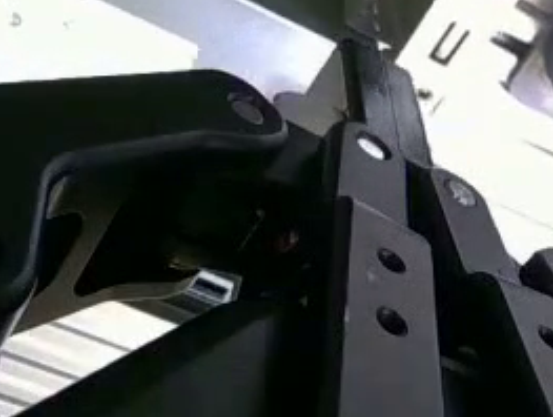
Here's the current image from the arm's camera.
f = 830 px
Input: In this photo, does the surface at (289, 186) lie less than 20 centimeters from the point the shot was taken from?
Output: Yes
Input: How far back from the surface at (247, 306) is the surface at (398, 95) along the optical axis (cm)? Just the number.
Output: 5.5
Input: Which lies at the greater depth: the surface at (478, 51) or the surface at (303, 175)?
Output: surface at (478, 51)
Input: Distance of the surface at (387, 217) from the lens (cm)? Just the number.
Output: 10.0
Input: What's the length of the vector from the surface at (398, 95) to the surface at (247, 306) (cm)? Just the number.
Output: 6.7
